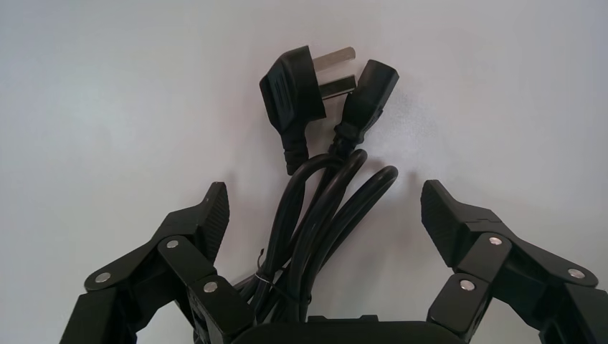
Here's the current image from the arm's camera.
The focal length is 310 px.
### From where this photo was taken, how far away is the surface at (437, 67), in cm? Roughly is fine. Just the number.
19

### What's the distance from my viewpoint to the surface at (76, 125), in cm? Roughly is fine. Just the number.
20

### Find the depth of the surface at (464, 146). [cm] Roughly is fine. Just the number.
19

### is the surface at (57, 234) behind the surface at (312, 87) depth-wise
(Y/N)
Y.

